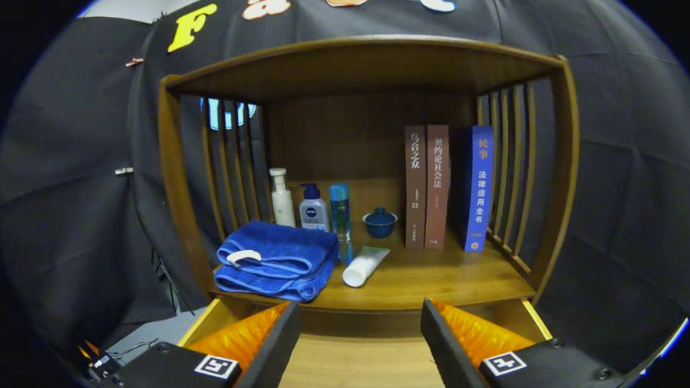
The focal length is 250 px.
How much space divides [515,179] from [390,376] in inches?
16.91

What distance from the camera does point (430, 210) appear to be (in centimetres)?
45.1

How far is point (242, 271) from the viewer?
0.344 metres

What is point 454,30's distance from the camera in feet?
2.930

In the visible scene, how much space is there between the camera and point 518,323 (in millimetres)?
264

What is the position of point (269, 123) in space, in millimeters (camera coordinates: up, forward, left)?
(218, 628, 202)

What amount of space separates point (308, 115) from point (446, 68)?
37.8 cm

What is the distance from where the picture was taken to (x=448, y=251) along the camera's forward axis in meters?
0.444

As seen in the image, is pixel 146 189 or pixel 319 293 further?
pixel 146 189

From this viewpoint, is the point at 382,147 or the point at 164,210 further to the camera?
the point at 164,210

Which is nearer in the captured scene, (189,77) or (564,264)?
(189,77)

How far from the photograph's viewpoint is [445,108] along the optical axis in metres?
0.555

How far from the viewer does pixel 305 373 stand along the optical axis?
0.293 meters

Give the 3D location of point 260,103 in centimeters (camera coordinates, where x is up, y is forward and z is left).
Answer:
(26.0, 56.5, 21.2)

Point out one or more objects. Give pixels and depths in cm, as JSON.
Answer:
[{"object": "white pump bottle", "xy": [314, 209], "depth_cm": 54.4}, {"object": "folded blue towel", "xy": [275, 267], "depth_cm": 34.9}, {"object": "blue book", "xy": [480, 187], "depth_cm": 40.4}, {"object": "pale wooden drawer", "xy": [355, 381], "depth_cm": 27.1}, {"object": "white squeeze tube", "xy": [364, 264], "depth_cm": 37.7}, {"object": "brown wooden table", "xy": [432, 275], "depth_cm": 36.9}]

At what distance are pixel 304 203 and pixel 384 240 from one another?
198 millimetres

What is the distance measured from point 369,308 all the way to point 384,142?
0.440 metres

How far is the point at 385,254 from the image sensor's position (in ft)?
1.486
